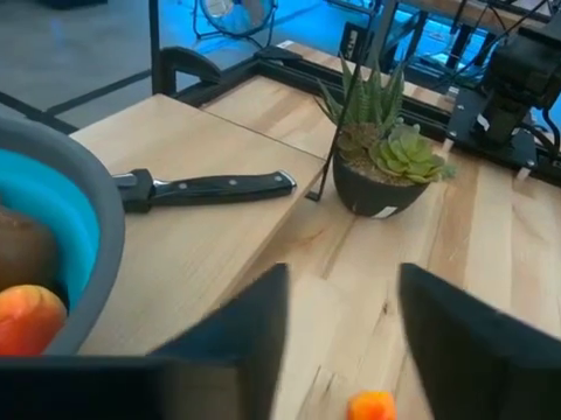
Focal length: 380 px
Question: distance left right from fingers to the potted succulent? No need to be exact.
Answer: right by 2 inches

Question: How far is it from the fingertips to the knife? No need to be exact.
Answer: 8 inches

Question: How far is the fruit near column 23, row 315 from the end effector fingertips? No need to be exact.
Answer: 5 inches

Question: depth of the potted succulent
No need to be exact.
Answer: 14 inches

